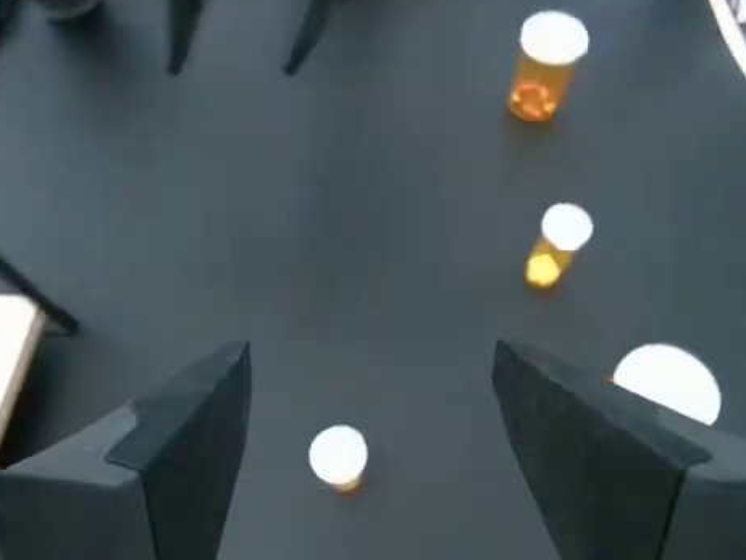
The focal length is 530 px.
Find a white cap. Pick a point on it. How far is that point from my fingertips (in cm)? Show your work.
Where the fingertips would meet: pixel (369, 366), depth: about 11.0 cm
White cap: pixel (554, 36), depth: about 37.8 cm
Ahead = object depth - fingertip depth = 37.8 - 11.0 = 26.8 cm
Right of the fingertips: about 16.0 cm
Down from the fingertips: about -19.3 cm
Straight-line distance = sqrt(ahead^2 + right^2 + down^2) = sqrt(26.8^2 + 16.0^2 + (-19.3)^2) = 36.7 cm
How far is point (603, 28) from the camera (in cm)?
46.6
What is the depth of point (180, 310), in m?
0.37
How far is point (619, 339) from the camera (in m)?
0.33
